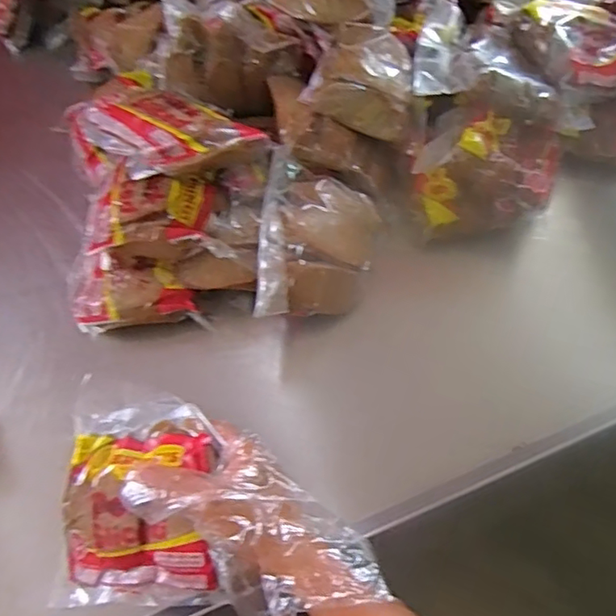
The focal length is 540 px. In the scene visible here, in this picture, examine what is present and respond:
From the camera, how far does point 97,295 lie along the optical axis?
0.48 metres

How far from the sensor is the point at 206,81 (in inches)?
19.90

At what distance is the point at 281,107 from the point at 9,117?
1.051ft

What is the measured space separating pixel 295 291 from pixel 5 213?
30.4 centimetres

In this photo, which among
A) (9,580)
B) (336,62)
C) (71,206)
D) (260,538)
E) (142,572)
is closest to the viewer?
(260,538)

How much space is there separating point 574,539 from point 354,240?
1.00 m

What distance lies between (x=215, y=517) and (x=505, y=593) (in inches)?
38.46

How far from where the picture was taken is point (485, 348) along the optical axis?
878 mm

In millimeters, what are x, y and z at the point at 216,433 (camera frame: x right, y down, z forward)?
(-63, 90, 393)

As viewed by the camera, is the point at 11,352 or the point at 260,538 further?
the point at 11,352

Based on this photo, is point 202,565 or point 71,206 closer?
point 202,565

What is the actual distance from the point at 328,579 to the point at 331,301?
0.22 m

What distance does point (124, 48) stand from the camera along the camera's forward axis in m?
0.56

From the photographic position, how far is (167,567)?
0.37 metres

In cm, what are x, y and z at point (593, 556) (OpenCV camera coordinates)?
(61.7, 53.5, 108.7)

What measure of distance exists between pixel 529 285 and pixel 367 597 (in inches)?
25.16

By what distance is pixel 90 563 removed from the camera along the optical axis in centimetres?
39.2

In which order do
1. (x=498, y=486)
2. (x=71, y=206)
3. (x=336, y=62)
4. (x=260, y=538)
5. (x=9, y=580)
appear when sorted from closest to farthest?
1. (x=260, y=538)
2. (x=9, y=580)
3. (x=336, y=62)
4. (x=71, y=206)
5. (x=498, y=486)

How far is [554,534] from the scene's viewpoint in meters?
1.10

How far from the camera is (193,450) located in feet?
1.28

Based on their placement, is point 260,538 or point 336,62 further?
point 336,62

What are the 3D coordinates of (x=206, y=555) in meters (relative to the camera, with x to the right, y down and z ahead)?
(-0.065, 0.165, 0.363)

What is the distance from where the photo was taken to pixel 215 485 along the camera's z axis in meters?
0.35
